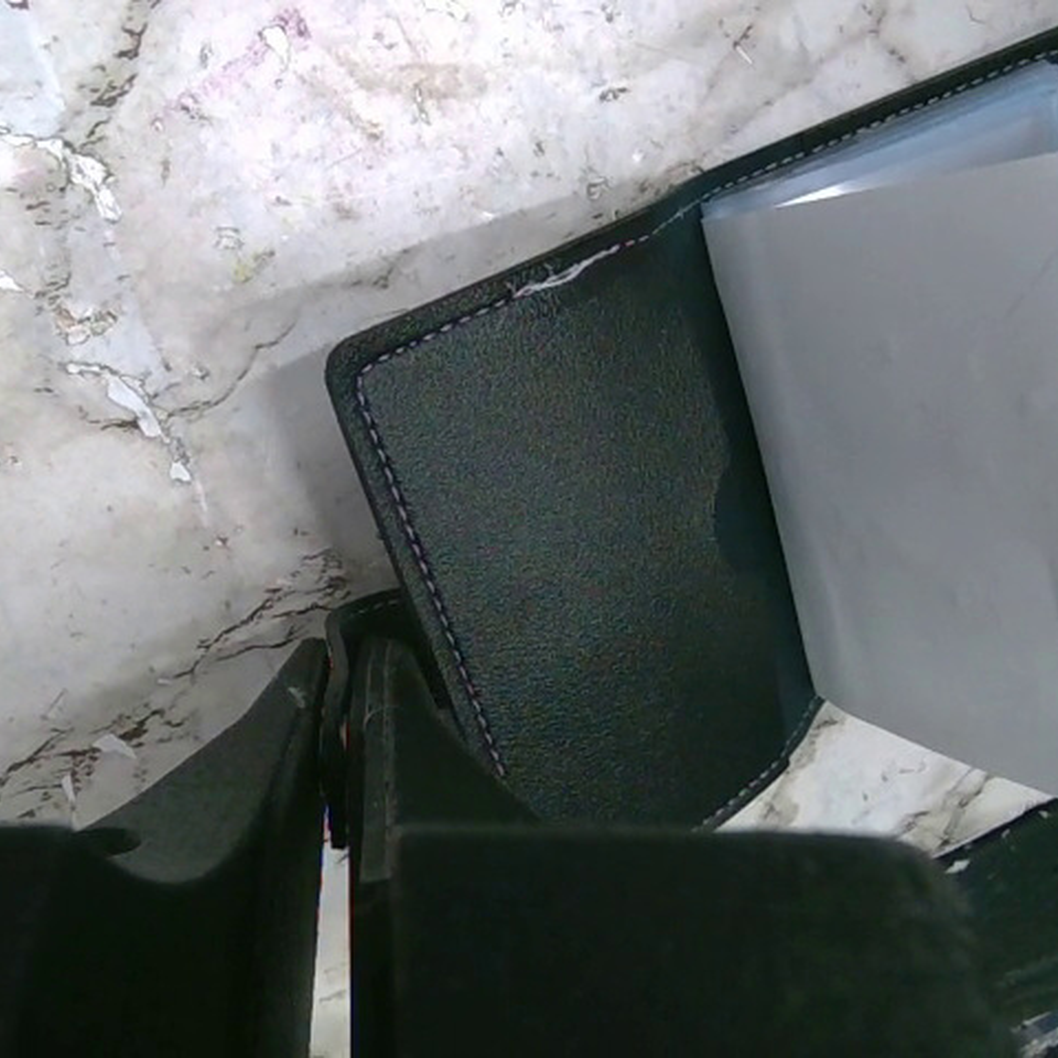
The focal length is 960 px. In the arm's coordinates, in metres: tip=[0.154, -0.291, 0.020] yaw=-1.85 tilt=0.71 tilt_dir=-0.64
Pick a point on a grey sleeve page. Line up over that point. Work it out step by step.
Grey sleeve page: at (920, 296)
Where the gripper would land: (330, 636)
Error right in the picture: about 0.067 m
Error up in the picture: about 0.054 m
Picture right, in the arm's axes = (cos(yaw), sin(yaw)) = (cos(-1.85), sin(-1.85)) = (-0.276, -0.961)
Picture up, in the arm's axes = (-sin(yaw), cos(yaw)) = (0.961, -0.276)
Move = error right * picture right + error up * picture up = 0.067 * (-0.276, -0.961) + 0.054 * (0.961, -0.276) = (0.033, -0.079) m
New position = tip + move = (0.154, -0.291) + (0.033, -0.079) = (0.187, -0.370) m
Length of the move = sqrt(0.033^2 + (-0.079)^2) = 0.086 m
Lined up to begin with (within 0.02 m)? 0.086 >= 0.02, so no
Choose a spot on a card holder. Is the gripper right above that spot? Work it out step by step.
Card holder: at (538, 402)
Where the gripper would land: (330, 636)
Error right in the picture: about 0.031 m
Error up in the picture: about 0.039 m
Picture right, in the arm's axes = (cos(yaw), sin(yaw)) = (cos(-1.85), sin(-1.85)) = (-0.276, -0.961)
Picture up, in the arm's axes = (-sin(yaw), cos(yaw)) = (0.961, -0.276)
Move = error right * picture right + error up * picture up = 0.031 * (-0.276, -0.961) + 0.039 * (0.961, -0.276) = (0.029, -0.041) m
New position = tip + move = (0.154, -0.291) + (0.029, -0.041) = (0.183, -0.332) m
Length of the move = sqrt(0.029^2 + (-0.041)^2) = 0.050 m
Lined up (within 0.02 m)? 0.050 >= 0.02, so no
